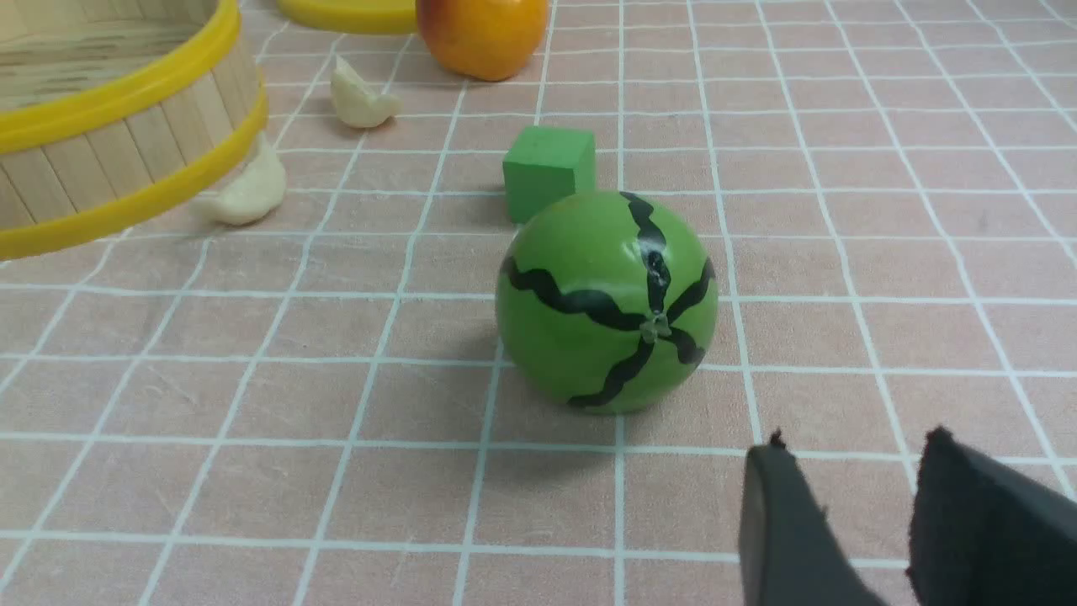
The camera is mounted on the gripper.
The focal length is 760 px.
the toy watermelon at column 607, row 303 width (real) (centimetres)	7.4
depth of the toy watermelon at column 607, row 303 (centimetres)	23.5
